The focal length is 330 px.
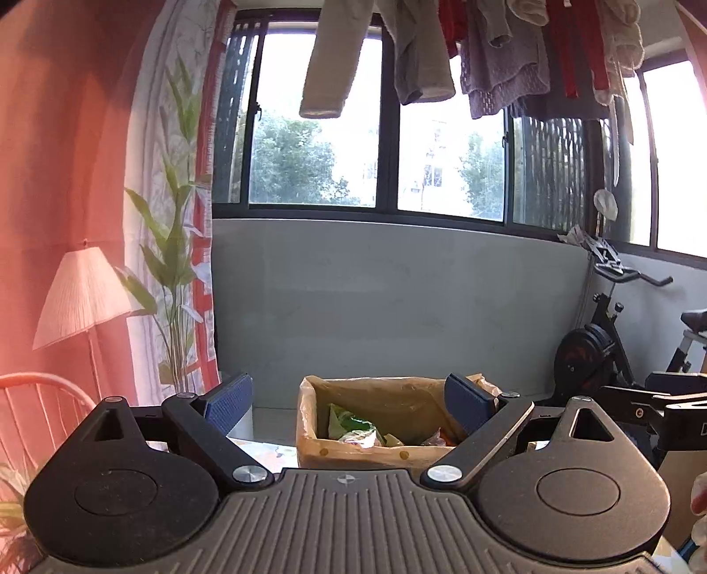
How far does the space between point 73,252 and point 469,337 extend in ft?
5.66

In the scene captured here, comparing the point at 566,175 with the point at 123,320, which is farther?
the point at 566,175

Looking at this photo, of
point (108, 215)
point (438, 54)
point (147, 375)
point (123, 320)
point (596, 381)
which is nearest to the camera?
point (108, 215)

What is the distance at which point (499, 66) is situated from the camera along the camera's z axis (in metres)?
1.02

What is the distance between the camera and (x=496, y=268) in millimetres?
1629

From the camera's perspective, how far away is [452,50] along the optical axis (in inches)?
41.61

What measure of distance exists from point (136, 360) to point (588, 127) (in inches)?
106.61

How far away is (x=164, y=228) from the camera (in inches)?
23.57

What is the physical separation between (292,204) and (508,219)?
3.961ft

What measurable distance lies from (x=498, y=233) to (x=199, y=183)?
5.032 feet

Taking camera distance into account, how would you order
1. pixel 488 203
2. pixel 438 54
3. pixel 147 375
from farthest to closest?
pixel 488 203 > pixel 438 54 > pixel 147 375

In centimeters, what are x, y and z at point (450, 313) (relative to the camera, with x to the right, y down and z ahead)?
(52.9, 6.2, 165.4)

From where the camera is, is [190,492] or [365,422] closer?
[190,492]

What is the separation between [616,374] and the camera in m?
1.22

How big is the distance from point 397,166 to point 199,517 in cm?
176.8

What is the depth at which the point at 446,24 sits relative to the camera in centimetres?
97.4

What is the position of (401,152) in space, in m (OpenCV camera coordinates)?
(0.281, -0.784, 1.610)

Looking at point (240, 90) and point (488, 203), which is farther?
point (488, 203)

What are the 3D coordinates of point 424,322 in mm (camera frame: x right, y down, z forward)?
(386, 106, 1650)

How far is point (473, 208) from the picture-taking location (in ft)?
5.60

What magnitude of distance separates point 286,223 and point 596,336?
5.462 feet

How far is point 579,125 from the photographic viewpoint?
170.1cm

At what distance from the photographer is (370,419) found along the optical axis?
0.52m
